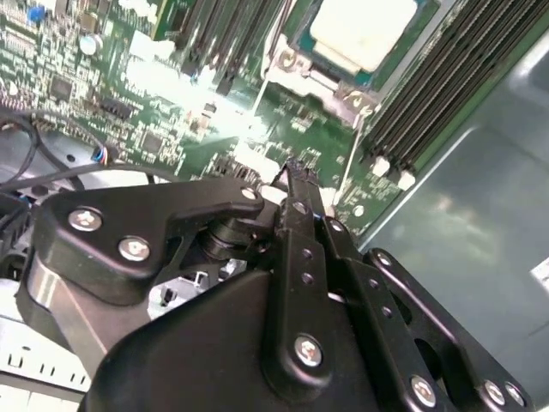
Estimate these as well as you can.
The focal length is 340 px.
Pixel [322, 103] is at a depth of 20.1 centimeters.
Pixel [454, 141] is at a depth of 21.0 centimeters.
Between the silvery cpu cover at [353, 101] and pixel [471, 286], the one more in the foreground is pixel [471, 286].
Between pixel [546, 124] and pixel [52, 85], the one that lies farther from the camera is pixel [52, 85].
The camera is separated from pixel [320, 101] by 20.1 centimeters.
